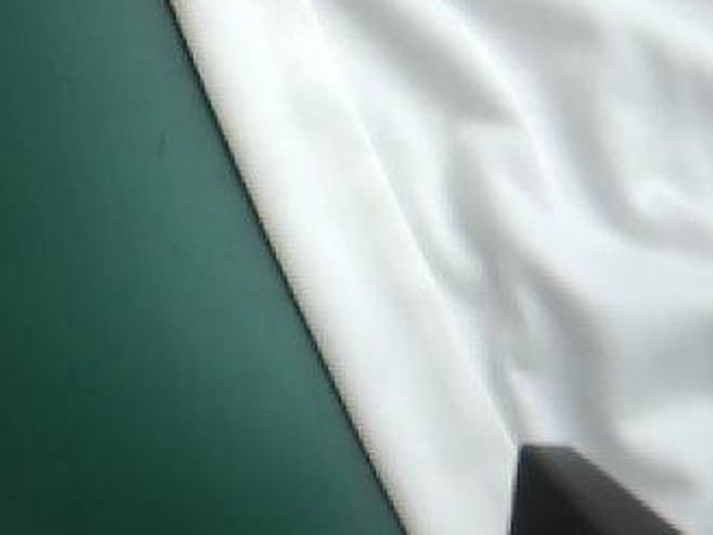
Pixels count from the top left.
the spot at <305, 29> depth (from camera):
27.1 cm
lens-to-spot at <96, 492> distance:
25.1 cm
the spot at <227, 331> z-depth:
26.1 cm
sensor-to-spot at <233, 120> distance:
26.6 cm
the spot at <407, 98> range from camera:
27.3 cm
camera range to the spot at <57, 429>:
25.1 cm
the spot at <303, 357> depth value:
26.3 cm
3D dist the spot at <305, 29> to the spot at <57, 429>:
11.7 cm
